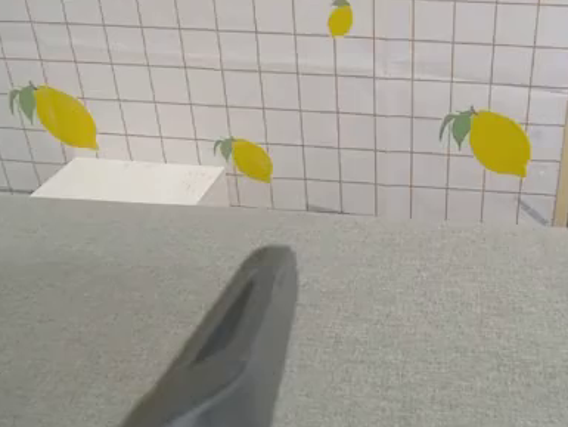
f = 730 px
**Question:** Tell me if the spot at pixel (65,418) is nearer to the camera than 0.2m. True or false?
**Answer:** False.

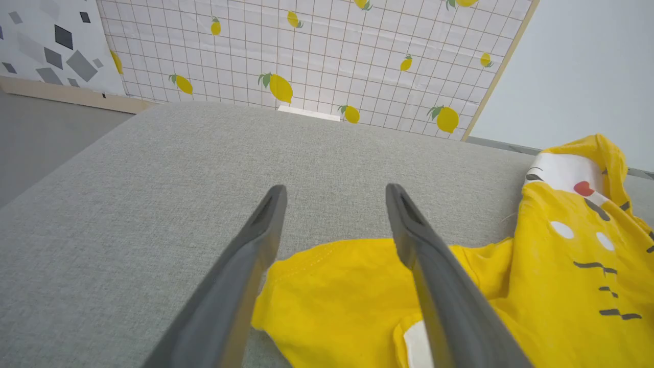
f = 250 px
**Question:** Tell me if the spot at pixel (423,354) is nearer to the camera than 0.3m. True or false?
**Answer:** True.

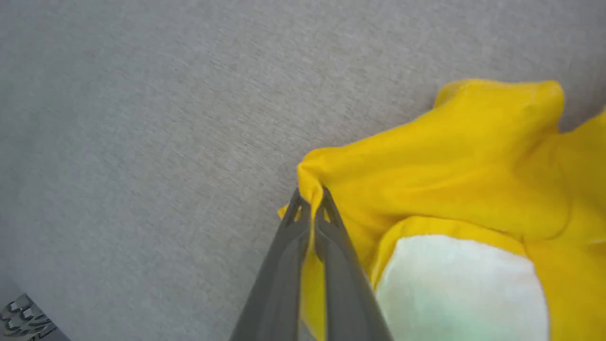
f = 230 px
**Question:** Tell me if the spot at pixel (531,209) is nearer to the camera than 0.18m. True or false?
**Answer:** True.

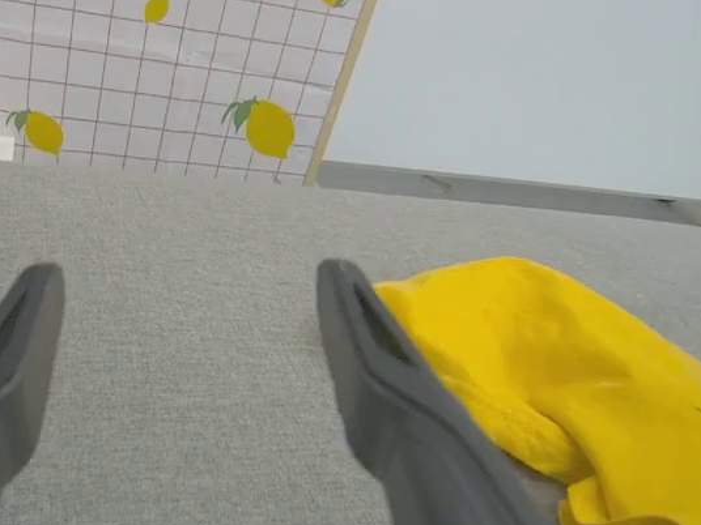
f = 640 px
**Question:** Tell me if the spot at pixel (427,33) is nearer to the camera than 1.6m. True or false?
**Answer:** True.

